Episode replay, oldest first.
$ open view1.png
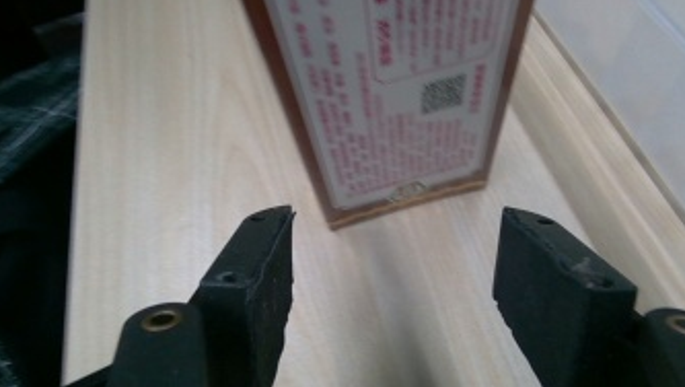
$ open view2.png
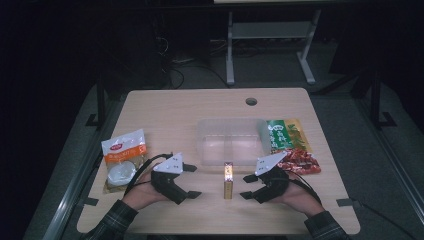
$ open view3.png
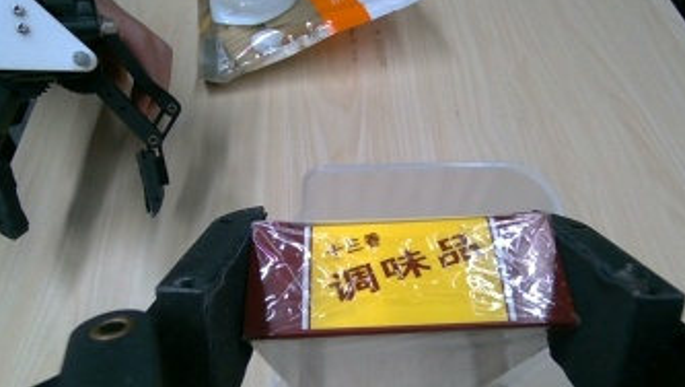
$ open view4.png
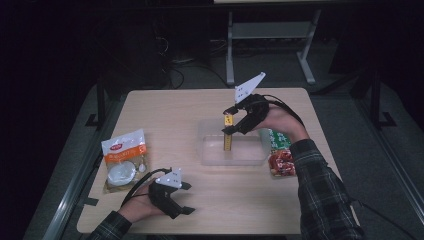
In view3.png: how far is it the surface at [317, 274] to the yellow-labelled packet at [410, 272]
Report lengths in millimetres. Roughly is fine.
17 mm
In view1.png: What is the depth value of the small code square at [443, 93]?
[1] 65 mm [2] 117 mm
2
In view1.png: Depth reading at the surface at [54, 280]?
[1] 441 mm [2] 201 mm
2
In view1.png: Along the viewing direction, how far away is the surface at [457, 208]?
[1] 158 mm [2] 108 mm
1
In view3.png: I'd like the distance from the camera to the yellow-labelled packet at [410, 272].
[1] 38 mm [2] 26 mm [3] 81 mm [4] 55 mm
3
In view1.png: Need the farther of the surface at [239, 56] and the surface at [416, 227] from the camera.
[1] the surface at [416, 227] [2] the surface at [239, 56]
2
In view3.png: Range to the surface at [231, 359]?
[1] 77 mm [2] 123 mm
1
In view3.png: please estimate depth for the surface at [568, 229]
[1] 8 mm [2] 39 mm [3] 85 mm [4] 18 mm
3
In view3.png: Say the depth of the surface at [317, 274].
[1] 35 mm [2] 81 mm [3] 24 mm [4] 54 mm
2
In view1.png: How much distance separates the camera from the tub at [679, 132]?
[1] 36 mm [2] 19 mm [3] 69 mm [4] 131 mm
4
